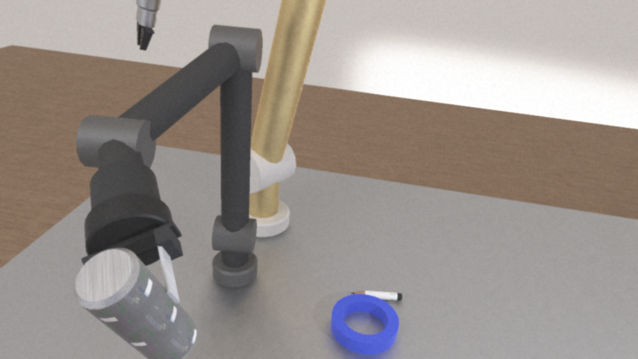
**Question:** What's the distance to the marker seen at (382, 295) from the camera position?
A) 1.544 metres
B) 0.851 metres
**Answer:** B)

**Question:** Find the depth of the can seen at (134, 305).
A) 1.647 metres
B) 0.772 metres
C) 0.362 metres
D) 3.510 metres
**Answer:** C)

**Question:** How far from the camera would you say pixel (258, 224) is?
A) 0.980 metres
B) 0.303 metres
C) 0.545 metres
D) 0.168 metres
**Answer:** A)

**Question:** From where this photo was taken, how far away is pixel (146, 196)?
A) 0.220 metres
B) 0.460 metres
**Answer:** B)

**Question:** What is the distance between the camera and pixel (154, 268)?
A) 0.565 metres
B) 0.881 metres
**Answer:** B)

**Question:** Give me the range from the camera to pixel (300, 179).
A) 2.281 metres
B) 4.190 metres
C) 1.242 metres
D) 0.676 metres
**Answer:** C)

